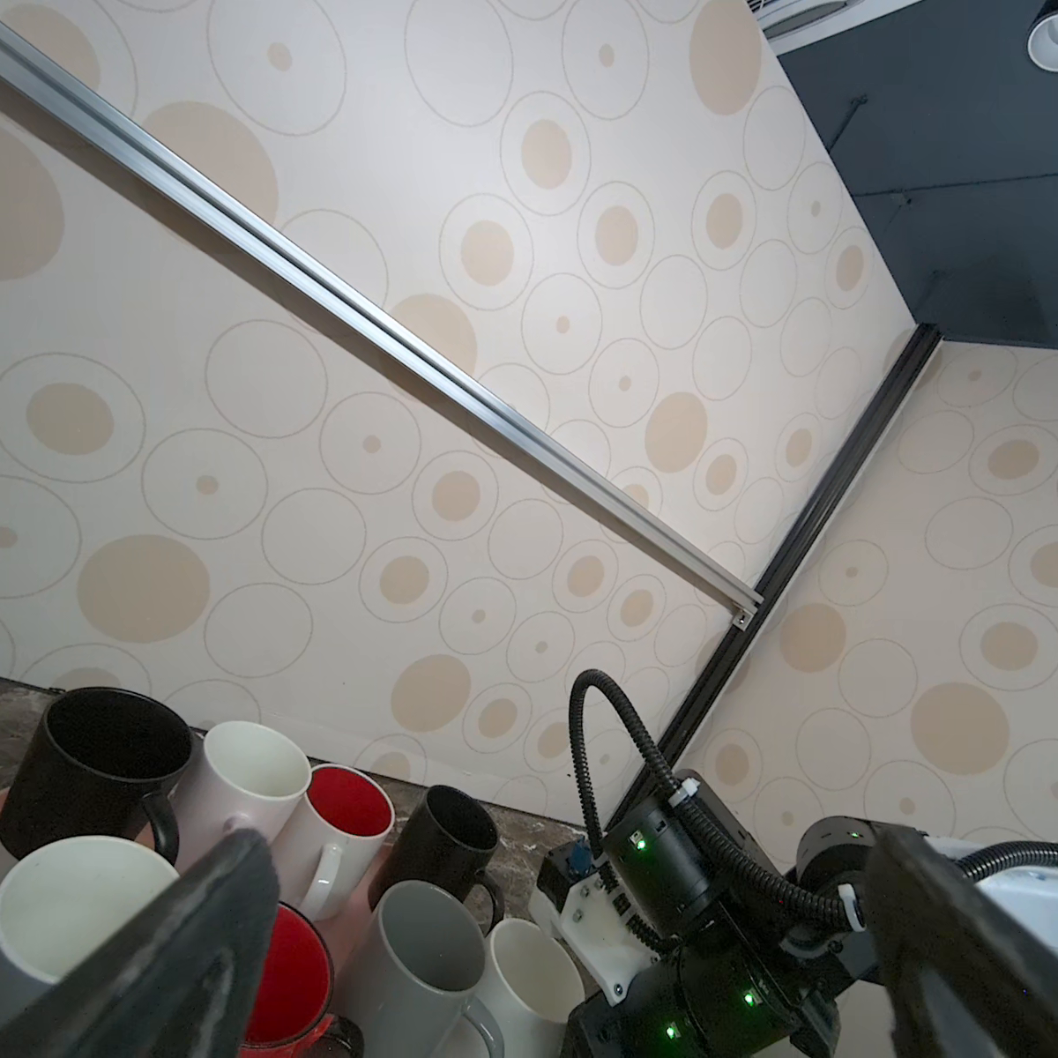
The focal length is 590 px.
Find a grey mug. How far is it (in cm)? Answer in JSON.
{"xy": [388, 1004], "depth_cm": 33.9}
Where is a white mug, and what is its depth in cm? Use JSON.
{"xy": [329, 843], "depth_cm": 45.6}
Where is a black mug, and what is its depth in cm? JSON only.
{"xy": [446, 843], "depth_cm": 51.0}
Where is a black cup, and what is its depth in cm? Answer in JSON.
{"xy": [111, 780], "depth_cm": 34.8}
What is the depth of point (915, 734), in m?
0.76
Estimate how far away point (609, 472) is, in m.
0.78
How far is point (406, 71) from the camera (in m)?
0.53
